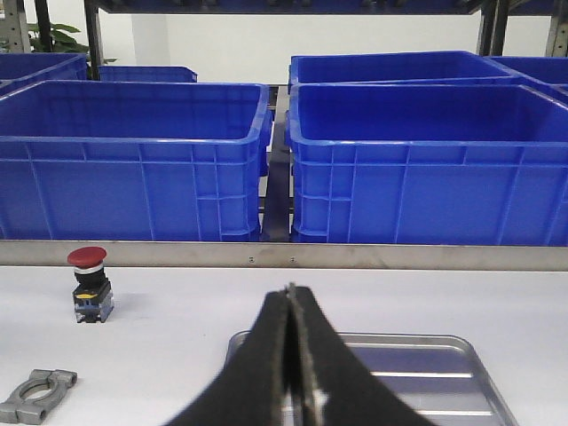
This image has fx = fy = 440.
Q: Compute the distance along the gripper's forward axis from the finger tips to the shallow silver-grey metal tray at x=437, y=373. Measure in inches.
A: ~8.7 inches
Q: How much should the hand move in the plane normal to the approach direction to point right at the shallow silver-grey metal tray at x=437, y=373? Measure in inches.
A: 5.3 inches to the right, 8.3 inches down
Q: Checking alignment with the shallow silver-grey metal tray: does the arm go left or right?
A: right
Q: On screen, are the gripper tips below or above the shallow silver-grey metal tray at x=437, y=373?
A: above
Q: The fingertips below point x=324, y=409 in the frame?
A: no
